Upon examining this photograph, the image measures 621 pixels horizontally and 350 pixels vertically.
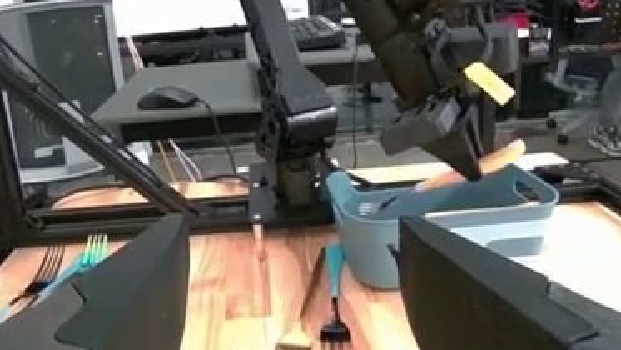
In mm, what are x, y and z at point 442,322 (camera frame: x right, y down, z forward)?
(20, 23, 90)

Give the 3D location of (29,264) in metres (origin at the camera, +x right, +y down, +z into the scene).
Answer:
(-0.329, 0.105, 0.602)

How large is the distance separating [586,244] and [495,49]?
0.892 feet

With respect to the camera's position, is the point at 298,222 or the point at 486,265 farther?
the point at 298,222

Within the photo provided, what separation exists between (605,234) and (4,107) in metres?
0.69

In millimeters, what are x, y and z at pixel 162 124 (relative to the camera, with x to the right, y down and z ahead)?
(-290, -99, 1025)

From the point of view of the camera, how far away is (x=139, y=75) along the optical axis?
1.37m

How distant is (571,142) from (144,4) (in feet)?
8.85

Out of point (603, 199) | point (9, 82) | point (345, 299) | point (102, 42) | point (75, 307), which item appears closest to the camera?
point (75, 307)

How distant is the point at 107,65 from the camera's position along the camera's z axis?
1926 mm

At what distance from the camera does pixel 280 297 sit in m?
0.53

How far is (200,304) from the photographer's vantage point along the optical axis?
0.52 m

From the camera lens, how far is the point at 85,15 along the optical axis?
6.003 ft

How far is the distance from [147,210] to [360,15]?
1.261 feet

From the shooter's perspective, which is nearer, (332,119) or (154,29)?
(332,119)

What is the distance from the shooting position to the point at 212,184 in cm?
80.6

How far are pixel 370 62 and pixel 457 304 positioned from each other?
38.89 inches

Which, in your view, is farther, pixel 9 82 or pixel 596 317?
pixel 9 82

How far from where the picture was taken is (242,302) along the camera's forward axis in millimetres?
522

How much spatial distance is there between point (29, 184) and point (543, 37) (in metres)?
2.12

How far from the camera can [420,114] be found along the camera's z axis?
0.44m

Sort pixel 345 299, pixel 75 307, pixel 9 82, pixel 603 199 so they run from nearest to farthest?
pixel 75 307, pixel 345 299, pixel 9 82, pixel 603 199

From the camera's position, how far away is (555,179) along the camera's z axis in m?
0.73
